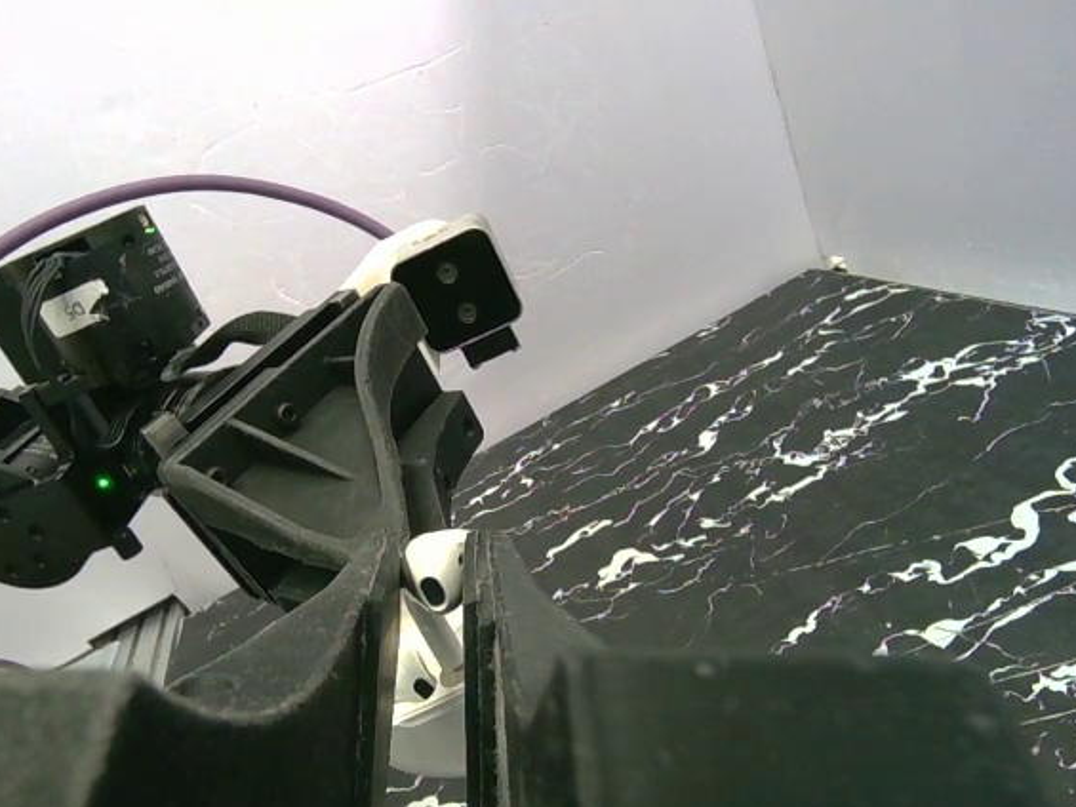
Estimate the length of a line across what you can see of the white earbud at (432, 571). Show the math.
True size: about 1.7 cm
Opposite edges: (430, 609), (436, 531)
Apparent size = sqrt((436 - 430)^2 + (609 - 531)^2) = 78 px
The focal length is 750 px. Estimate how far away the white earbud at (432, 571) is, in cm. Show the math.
Depth = focal length * true size / apparent size = 750 * 1.7 / 78 = 16.3 cm
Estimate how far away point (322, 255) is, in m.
0.66
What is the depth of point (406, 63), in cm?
62.0
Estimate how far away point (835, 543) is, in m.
0.42
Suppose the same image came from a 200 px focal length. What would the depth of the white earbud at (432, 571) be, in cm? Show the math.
Depth = focal length * true size / apparent size = 200 * 1.7 / 78 = 4.4 cm
